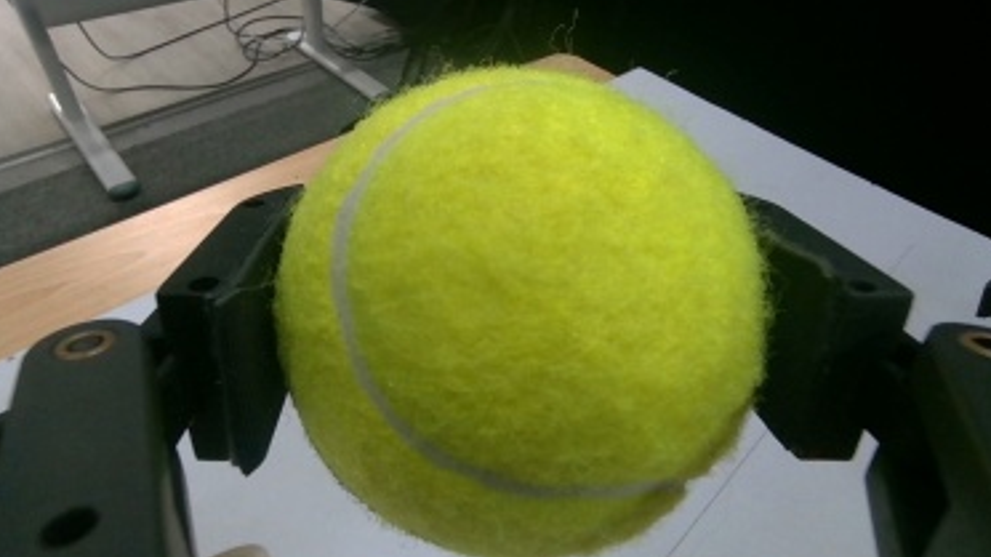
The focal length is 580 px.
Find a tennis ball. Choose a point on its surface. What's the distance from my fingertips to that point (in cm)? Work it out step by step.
Where the fingertips would meet: pixel (488, 252), depth ~ 10.8 cm
Tennis ball: pixel (520, 281), depth ~ 5.0 cm
Forward = object depth - fingertip depth = 5.0 - 10.8 = -5.8 cm
Right of the fingertips ~ 0.0 cm
Down from the fingertips ~ 0.5 cm
Total distance = sqrt(forward**2 + right**2 + down**2) = sqrt((-5.8)**2 + 0.0**2 + 0.5**2) = 5.8 cm
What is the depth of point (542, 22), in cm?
155.7
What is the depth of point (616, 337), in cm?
5.1
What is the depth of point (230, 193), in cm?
45.5
